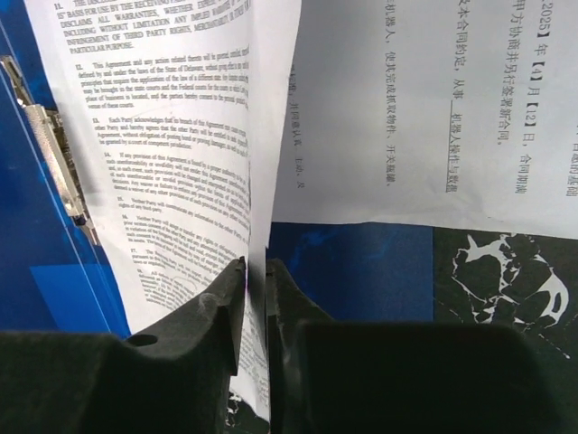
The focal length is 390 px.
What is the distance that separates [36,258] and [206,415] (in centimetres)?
32.0

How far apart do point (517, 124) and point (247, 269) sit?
0.12 m

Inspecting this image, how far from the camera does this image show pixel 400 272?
0.21 m

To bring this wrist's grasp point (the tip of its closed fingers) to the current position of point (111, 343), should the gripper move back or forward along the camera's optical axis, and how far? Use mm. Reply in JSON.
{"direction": "back", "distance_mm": 114}

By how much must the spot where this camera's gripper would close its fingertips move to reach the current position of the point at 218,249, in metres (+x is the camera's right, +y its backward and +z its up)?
(-0.029, -0.086, 0.000)

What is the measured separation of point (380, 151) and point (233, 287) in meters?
0.10

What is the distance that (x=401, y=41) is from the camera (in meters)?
0.16

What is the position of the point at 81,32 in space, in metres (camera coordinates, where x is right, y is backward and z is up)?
(-0.113, -0.208, 0.101)

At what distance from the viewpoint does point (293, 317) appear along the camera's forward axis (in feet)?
0.28

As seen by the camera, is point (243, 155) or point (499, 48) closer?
point (499, 48)

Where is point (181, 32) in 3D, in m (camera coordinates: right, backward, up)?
(-0.051, -0.186, 0.089)

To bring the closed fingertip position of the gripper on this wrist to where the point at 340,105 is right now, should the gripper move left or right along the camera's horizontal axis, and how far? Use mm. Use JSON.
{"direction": "right", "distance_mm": 37}

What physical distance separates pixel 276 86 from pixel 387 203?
86 millimetres

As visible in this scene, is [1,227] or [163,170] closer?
[163,170]

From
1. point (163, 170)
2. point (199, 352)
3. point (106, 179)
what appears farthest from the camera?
point (106, 179)

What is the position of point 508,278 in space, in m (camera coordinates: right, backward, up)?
(0.104, -0.188, -0.029)

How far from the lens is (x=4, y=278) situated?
1.143 ft

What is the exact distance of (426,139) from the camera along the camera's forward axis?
170 millimetres

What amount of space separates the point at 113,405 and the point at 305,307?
0.06 metres

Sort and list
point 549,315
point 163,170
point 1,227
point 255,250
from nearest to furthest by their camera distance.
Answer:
point 255,250 → point 549,315 → point 163,170 → point 1,227

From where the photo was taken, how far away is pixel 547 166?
6.25 inches

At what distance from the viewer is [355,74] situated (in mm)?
169

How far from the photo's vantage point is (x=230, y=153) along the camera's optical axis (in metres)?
0.20

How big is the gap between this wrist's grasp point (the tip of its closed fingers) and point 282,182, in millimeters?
65

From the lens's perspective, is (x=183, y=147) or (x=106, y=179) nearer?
(x=183, y=147)

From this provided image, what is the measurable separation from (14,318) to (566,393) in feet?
1.47

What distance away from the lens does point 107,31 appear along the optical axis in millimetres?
202
